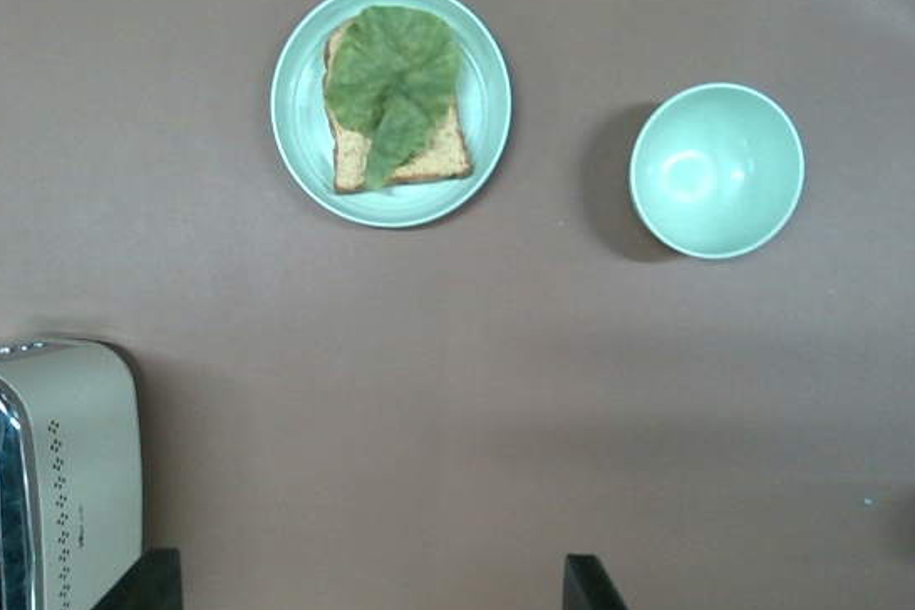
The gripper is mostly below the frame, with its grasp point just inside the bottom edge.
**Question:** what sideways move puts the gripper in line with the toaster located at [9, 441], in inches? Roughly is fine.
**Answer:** left 10

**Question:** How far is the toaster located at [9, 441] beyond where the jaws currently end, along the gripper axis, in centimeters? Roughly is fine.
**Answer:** 25

